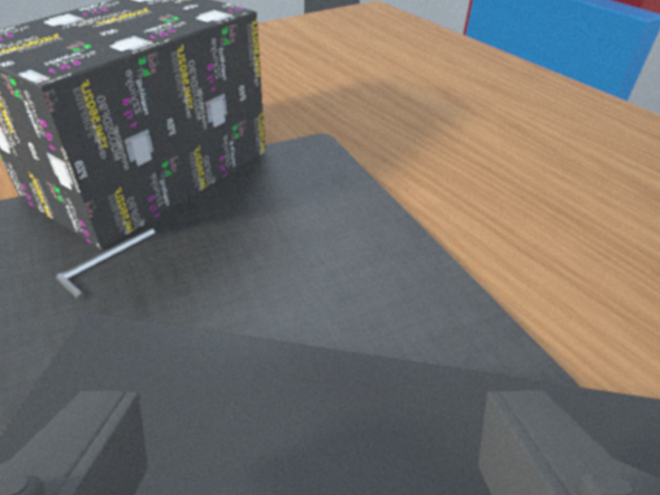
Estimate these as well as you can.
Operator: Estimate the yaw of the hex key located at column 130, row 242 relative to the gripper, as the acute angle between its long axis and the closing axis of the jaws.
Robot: 47 degrees
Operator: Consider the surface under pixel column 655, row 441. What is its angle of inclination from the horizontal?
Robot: 0 degrees
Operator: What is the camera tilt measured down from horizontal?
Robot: 40 degrees
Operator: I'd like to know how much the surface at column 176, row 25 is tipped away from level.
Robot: 0 degrees
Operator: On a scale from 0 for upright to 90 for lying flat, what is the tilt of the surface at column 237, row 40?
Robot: 0 degrees
